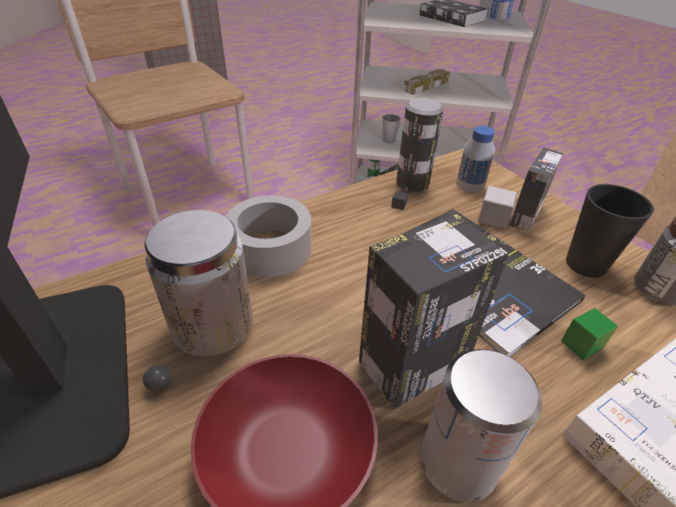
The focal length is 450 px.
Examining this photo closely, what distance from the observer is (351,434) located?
1.291ft

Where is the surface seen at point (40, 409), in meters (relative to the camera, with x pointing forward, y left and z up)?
(0.408, 0.270, -0.141)

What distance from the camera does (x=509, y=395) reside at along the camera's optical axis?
30.4 centimetres

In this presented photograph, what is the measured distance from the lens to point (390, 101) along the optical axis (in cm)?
155.4

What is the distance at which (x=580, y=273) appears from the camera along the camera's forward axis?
0.573 m

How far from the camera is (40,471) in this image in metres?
0.368

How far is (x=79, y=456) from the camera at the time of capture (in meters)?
0.377

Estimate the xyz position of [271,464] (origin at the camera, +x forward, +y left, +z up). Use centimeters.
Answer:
(38.2, 5.6, -17.9)

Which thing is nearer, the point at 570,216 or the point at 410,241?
the point at 410,241

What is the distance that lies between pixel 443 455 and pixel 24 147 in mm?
585

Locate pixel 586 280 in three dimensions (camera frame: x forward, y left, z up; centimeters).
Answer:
(56.6, -31.3, -3.4)

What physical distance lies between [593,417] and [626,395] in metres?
0.045

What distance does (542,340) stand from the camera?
0.494 metres

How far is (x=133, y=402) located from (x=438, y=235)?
322mm

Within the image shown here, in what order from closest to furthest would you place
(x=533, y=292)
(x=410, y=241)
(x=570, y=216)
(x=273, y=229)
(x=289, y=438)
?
(x=410, y=241) → (x=289, y=438) → (x=533, y=292) → (x=273, y=229) → (x=570, y=216)

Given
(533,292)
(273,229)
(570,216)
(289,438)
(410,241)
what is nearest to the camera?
(410,241)

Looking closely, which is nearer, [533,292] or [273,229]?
[533,292]

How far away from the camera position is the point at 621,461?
1.195 ft

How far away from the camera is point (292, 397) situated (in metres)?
0.426

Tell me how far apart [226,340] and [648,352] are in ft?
1.471

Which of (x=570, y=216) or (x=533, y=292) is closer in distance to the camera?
(x=533, y=292)

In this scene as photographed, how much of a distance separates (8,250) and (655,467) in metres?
0.551

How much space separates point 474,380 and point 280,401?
0.632ft
